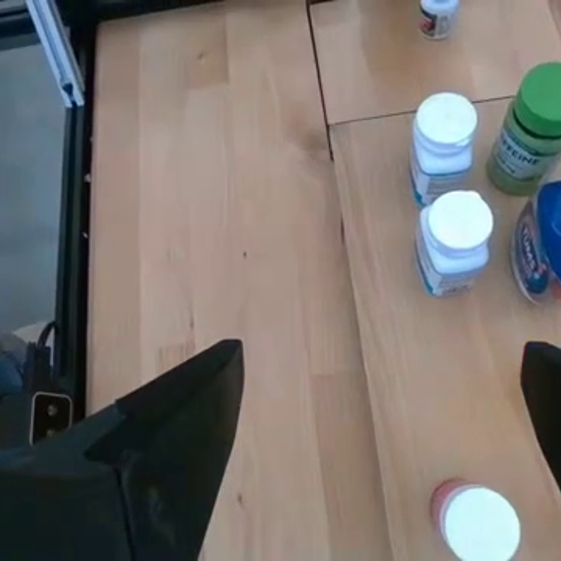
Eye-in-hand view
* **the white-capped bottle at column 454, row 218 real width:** 4.8 cm
